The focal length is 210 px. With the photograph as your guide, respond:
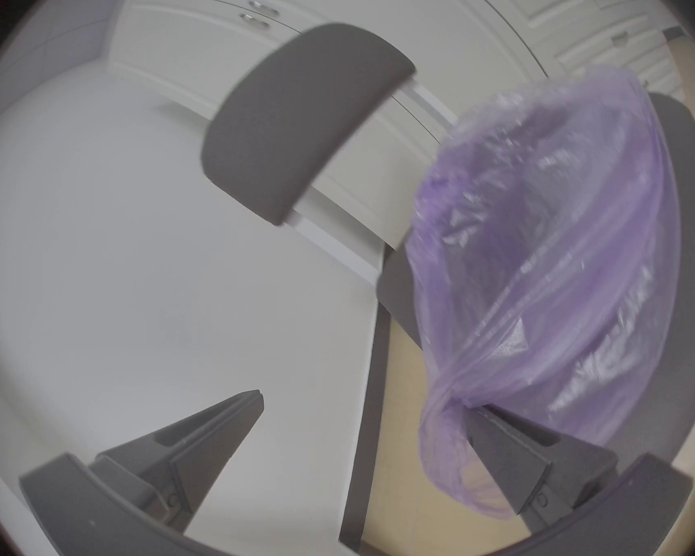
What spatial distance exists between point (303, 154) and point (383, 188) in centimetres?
47.4

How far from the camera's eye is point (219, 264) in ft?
2.068

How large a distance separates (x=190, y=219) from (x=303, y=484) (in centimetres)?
88.8

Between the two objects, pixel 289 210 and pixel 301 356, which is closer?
pixel 289 210

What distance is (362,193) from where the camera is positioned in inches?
28.50

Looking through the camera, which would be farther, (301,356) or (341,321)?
(341,321)

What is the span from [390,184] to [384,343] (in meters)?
0.627

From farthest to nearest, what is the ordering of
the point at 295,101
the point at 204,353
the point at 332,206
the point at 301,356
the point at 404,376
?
the point at 332,206 → the point at 404,376 → the point at 301,356 → the point at 204,353 → the point at 295,101

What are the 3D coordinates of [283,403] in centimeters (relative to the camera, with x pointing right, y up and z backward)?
(-18.7, -35.8, -53.2)

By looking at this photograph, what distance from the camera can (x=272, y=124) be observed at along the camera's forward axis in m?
0.263

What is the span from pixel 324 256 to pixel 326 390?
1.736ft

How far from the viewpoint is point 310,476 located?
446 millimetres

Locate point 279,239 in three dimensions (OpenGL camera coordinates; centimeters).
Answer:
(-26.6, 15.0, -80.1)

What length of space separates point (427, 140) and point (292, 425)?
3.031 feet

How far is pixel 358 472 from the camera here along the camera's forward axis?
0.519 metres

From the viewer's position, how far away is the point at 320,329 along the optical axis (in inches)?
28.80

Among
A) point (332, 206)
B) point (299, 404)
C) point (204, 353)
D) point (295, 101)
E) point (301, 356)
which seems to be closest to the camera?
point (295, 101)

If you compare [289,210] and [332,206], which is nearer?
[289,210]

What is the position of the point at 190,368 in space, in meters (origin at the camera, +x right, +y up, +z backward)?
(-0.406, -0.225, -0.439)

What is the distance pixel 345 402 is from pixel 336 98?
78.6cm

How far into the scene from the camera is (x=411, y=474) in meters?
0.449

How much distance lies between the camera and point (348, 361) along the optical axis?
2.401ft

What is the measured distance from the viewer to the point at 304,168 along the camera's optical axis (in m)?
0.286
